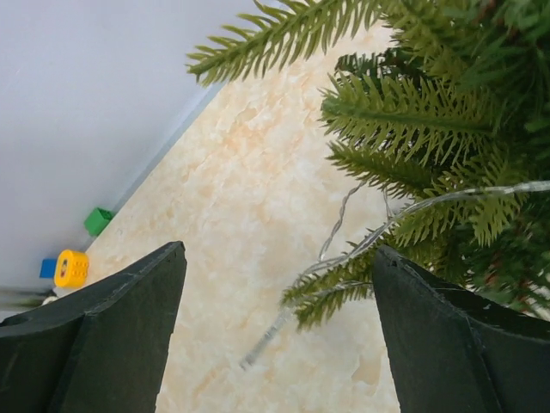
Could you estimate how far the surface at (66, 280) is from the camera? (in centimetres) 61.9 centimetres
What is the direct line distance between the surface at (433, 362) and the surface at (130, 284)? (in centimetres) 8.1 centimetres
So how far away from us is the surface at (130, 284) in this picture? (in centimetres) 10.0 centimetres
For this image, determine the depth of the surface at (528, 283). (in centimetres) 16.2 centimetres
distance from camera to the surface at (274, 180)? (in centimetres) 53.9 centimetres
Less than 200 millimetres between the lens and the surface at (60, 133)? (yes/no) no
